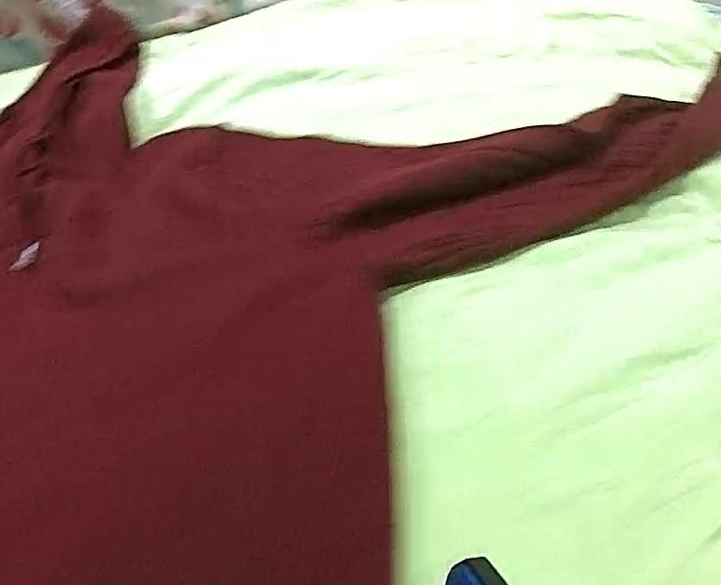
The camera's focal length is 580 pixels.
- Could you estimate how far point (41, 456) is from the camera in cm? Digits only.
= 23.6
- Could you estimate how far point (165, 8) is from the camera in cm? Digits only.
= 59.0
- Could you estimate how far point (417, 333) is from the camera in cm? Digits only.
= 26.1
- Could you estimate how far point (217, 3) is from the camera in cm? Digits only.
= 60.0
- Could you estimate how far point (454, 513) is from the camera in cm? Digits only.
= 19.5
